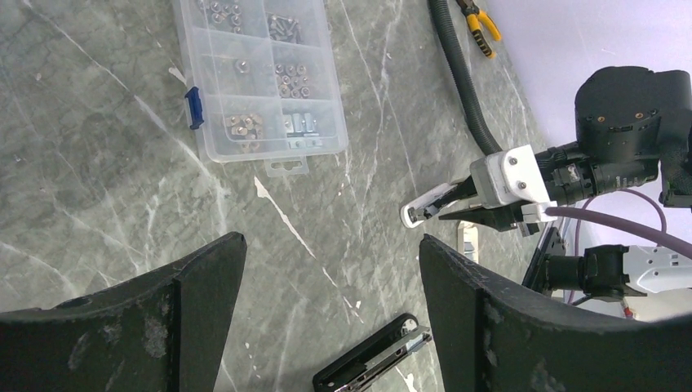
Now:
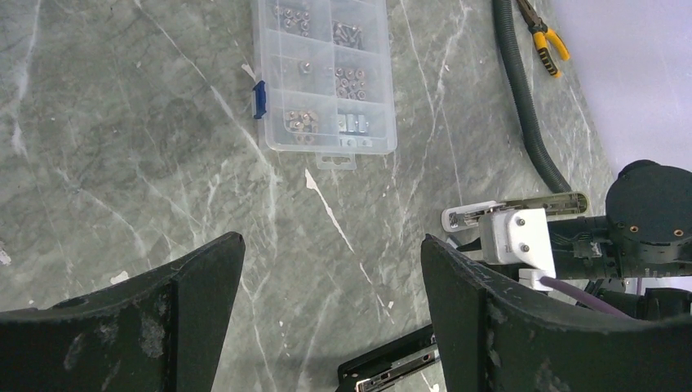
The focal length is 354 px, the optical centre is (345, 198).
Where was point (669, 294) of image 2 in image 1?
[605, 249]
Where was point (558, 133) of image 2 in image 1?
[497, 112]
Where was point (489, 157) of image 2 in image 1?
[437, 142]
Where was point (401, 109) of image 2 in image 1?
[348, 103]
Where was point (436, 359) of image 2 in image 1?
[410, 352]
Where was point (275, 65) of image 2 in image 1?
[207, 67]
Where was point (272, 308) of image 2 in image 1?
[236, 330]
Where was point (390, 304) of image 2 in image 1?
[357, 304]
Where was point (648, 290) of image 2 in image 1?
[586, 250]
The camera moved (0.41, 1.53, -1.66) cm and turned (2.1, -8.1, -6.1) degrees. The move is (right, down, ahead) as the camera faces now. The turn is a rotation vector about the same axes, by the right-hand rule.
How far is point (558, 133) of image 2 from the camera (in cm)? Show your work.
Same point in image 1: (497, 112)
Lens distortion: small
Without the rotation = (497, 112) rotated by (-2.1, 8.1, 6.1) degrees = (567, 140)
Disparity in x = 567 − 558 = 9 px, too small to triangulate
Depth by eye ≈ 61.0 cm
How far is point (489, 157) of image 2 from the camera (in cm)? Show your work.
Same point in image 1: (437, 142)
Lens distortion: small
Without the rotation = (437, 142) rotated by (-2.1, 8.1, 6.1) degrees = (497, 166)
Disparity in y = 166 − 157 = 9 px, too small to triangulate
Depth by eye ≈ 50.3 cm
